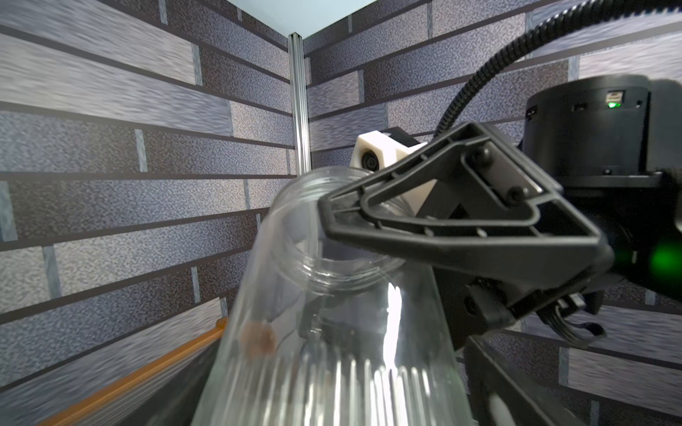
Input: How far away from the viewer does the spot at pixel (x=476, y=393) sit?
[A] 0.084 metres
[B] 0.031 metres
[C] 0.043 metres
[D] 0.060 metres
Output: [A] 0.084 metres
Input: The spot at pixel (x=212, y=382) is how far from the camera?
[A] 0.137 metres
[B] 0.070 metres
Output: [B] 0.070 metres
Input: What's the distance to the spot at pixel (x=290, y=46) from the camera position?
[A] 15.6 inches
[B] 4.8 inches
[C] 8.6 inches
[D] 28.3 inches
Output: [D] 28.3 inches
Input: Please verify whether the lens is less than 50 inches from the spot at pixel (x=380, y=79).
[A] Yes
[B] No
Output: [A] Yes
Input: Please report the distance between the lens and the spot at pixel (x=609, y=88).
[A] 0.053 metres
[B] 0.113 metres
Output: [B] 0.113 metres
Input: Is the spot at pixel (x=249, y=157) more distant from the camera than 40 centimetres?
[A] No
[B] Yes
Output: [B] Yes
